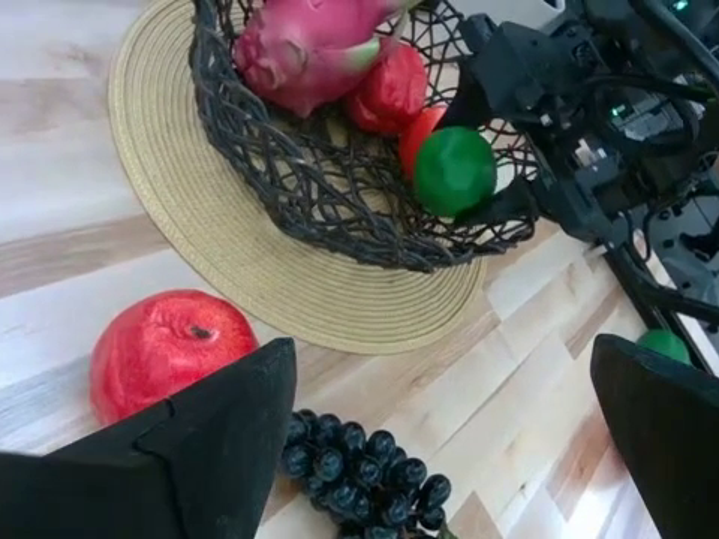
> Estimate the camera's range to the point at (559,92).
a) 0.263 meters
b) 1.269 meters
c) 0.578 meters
a) 0.263 meters
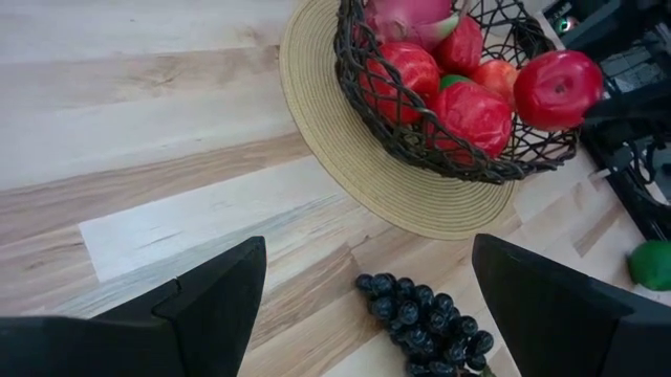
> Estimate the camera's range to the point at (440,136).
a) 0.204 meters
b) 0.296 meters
b) 0.296 meters
